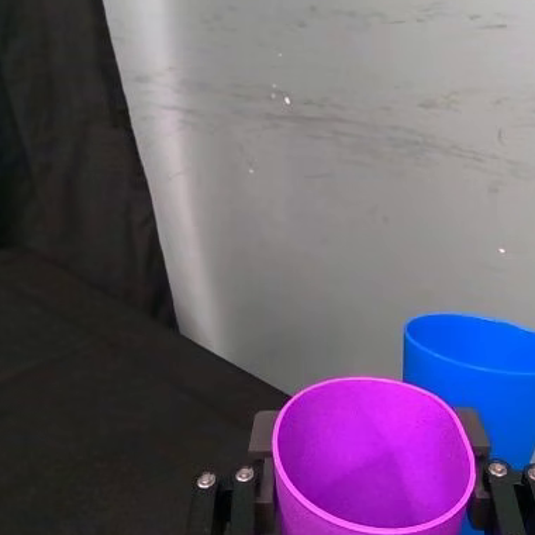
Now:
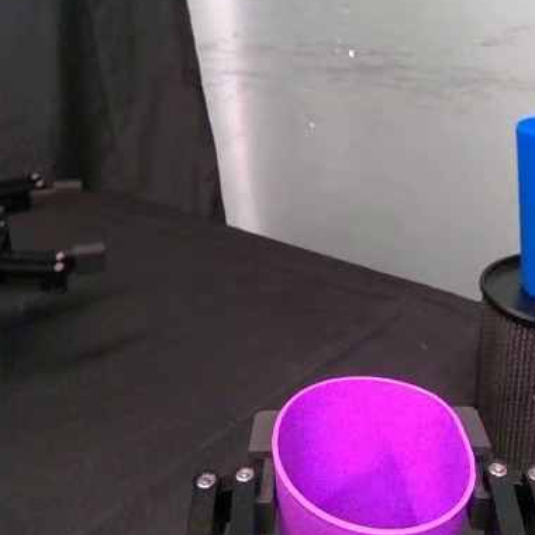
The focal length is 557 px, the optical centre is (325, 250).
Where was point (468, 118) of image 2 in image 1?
[408, 183]
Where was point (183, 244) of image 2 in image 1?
[79, 341]
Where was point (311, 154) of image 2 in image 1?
[252, 201]
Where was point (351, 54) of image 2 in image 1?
[287, 101]
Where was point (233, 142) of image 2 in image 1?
[174, 181]
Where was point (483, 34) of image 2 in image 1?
[423, 95]
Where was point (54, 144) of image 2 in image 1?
out of view
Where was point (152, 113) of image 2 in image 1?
[77, 158]
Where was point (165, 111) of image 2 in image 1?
[92, 156]
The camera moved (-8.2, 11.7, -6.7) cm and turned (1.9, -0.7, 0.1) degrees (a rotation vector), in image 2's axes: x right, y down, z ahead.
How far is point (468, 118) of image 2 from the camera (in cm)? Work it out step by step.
Match in image 1: (408, 183)
Lens distortion: small
Corrected for the turn = (408, 183) rotated by (-1.9, 0.7, -0.1) degrees = (415, 201)
Disparity in y = 201 - 118 = 83 px
Pixels from centre = 201 - 250 = -49 px
Depth = (focal length * move down - pixels from centre * move ahead) / disparity = (557 * 11.7 - (-49) * (-6.7)) / 83 = (6516.9 - 328.3) / 83 = 6188.6 / 83 = 74.6 cm
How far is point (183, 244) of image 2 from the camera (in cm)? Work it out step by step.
Match in image 1: (79, 341)
Lens distortion: small
Corrected for the turn = (79, 341) rotated by (-1.9, 0.7, -0.1) degrees = (86, 360)
Disparity in y = 360 - 244 = 116 px
Pixels from centre = 360 - 250 = 110 px
Depth = (focal length * move down - pixels from centre * move ahead) / disparity = (557 * 11.7 - 110 * (-6.7)) / 116 = (6516.9 - (-737)) / 116 = 7253.9 / 116 = 62.5 cm
